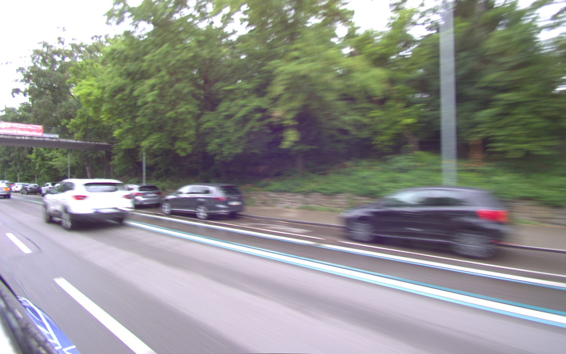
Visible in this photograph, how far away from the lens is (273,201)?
53.6ft

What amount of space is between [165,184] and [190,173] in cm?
224

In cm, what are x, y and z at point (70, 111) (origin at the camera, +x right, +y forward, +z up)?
(-2207, 3120, 667)

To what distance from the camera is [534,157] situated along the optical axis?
12.2 meters

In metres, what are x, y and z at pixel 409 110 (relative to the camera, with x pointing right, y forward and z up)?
(6.70, 15.11, 3.28)

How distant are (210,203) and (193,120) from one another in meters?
6.52

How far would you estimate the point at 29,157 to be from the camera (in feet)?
171

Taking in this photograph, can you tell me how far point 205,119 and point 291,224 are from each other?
340 inches

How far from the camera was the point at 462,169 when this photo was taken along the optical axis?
12577 mm

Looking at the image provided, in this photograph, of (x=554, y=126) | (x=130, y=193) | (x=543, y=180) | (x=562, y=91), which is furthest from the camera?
(x=562, y=91)

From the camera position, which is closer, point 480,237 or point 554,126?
point 480,237

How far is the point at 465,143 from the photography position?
12.8m

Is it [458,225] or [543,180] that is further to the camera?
[543,180]

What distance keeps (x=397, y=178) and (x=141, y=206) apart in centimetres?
1028

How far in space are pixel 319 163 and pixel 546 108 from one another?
11402 mm

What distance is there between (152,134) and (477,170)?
1586 cm

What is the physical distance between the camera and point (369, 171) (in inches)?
601

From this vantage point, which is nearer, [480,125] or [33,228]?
[33,228]

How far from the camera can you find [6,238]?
8384mm

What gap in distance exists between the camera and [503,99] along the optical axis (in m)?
11.3

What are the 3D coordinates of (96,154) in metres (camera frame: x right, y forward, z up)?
(-22.65, 36.53, 2.64)

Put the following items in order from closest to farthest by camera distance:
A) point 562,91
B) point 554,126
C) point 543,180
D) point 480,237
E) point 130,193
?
1. point 480,237
2. point 130,193
3. point 543,180
4. point 554,126
5. point 562,91

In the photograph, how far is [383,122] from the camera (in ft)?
52.4
